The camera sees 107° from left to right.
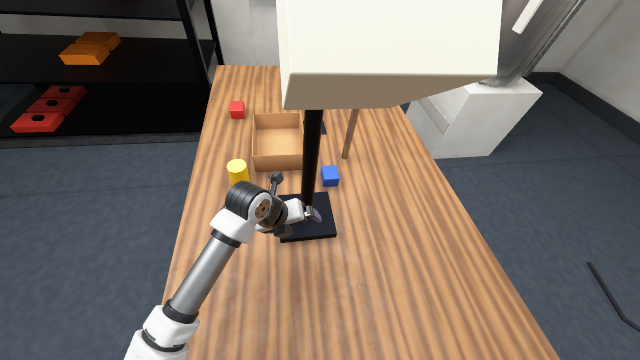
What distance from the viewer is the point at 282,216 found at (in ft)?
1.616

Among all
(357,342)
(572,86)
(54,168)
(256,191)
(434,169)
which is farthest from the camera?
(572,86)

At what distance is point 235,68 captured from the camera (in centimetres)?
142.2

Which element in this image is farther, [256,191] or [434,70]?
[256,191]

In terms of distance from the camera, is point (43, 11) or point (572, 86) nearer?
point (43, 11)

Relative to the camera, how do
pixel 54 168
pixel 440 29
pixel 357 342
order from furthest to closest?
pixel 54 168, pixel 357 342, pixel 440 29

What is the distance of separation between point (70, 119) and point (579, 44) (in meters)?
6.061

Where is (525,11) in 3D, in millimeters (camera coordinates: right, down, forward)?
(1256, -1030, 1465)

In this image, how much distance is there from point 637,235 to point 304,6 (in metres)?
3.223

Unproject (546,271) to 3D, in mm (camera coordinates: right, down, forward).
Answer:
(1592, 643, 1684)

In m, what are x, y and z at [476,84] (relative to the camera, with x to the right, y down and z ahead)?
(1.237, -0.755, 1.893)

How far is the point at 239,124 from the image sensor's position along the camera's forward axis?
1098 millimetres

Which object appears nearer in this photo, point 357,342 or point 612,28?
point 357,342

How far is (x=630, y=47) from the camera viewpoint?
2859 mm

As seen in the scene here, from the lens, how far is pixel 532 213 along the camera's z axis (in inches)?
79.02

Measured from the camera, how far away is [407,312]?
654 mm

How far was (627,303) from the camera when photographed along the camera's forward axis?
158.8 centimetres

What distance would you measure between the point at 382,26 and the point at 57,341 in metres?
1.953

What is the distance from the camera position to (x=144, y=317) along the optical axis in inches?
51.39

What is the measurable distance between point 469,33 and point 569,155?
11.565 feet

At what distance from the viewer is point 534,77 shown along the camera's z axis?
3.529 metres

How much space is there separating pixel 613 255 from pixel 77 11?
13.286 ft

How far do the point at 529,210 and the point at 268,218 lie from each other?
2.446 m
